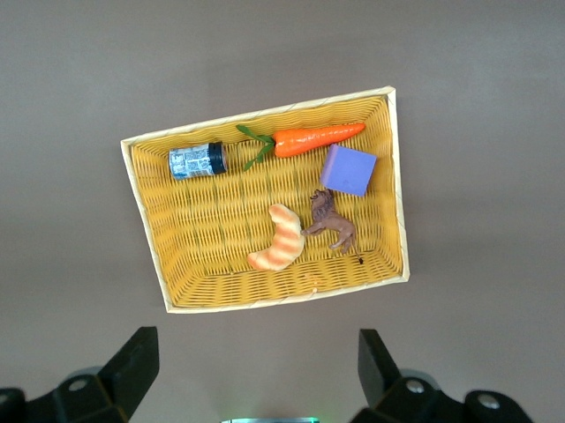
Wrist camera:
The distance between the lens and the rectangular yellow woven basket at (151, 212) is 51.9 centimeters.
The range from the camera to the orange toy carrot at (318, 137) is 50.9 centimeters.
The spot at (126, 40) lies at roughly 50.9 centimeters from the camera.
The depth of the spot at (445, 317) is 61.2 centimeters.
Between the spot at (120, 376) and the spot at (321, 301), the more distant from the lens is the spot at (321, 301).
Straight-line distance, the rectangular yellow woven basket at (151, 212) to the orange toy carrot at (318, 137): 27.7 centimeters.
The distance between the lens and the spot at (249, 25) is 50.5 centimeters.
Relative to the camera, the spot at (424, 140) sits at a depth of 54.2 centimeters.
